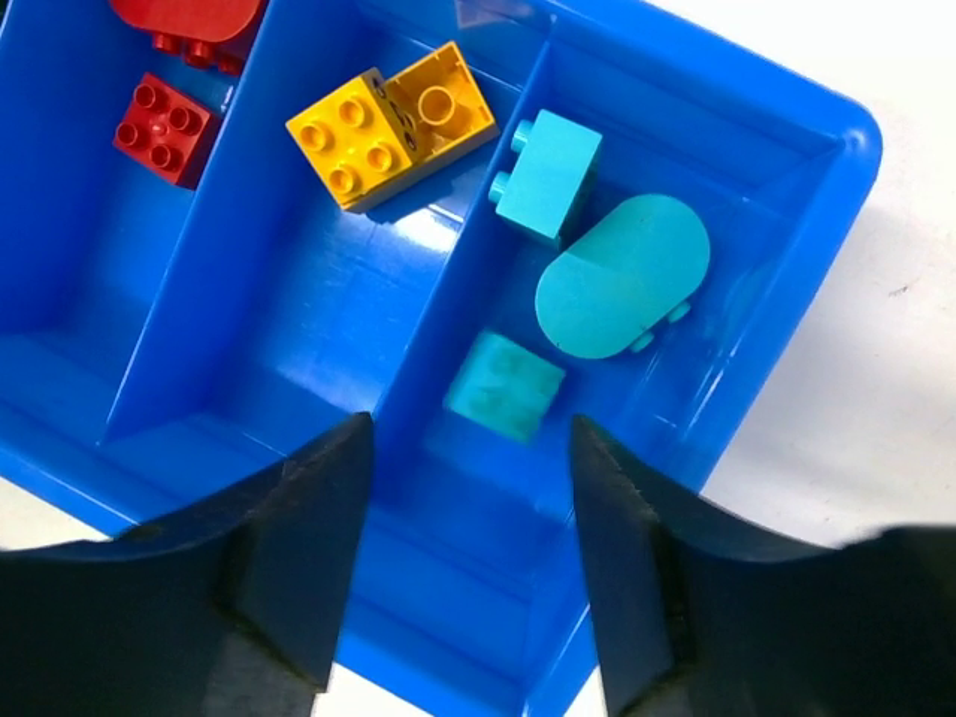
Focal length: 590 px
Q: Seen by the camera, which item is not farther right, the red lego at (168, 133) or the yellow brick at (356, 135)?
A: the red lego
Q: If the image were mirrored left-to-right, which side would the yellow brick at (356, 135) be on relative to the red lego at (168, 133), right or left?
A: left
